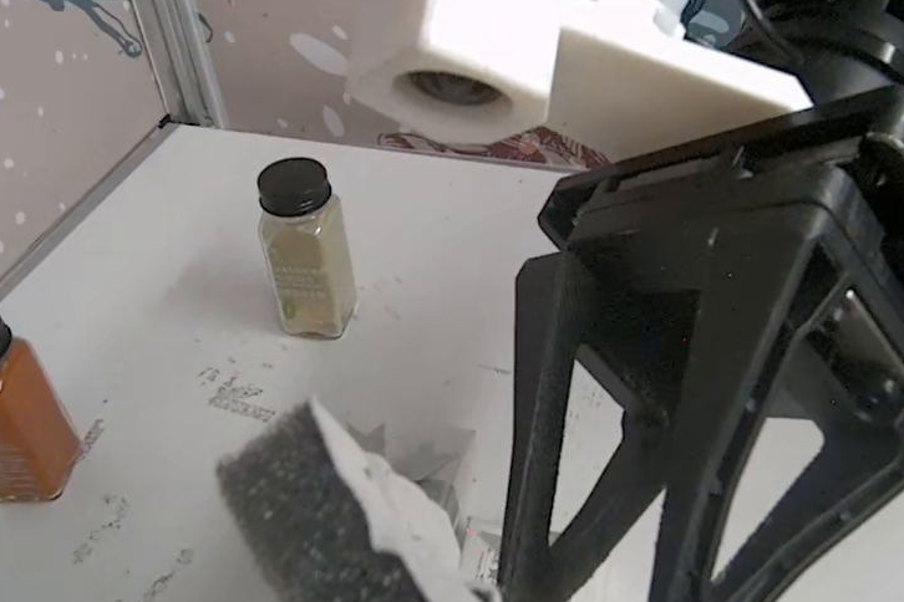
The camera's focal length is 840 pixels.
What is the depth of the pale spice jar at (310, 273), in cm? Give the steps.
Physical size ≈ 11.2 cm
Endpoints: (288, 158), (323, 337)
Size in the image = sqrt((323 - 288)^2 + (337 - 158)^2) = 182 px
Depth = focal length * physical size / size in the image = 840 * 11.2 / 182 = 51.7 cm
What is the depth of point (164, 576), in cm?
43.7
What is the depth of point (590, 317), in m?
0.20
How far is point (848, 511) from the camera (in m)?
0.17
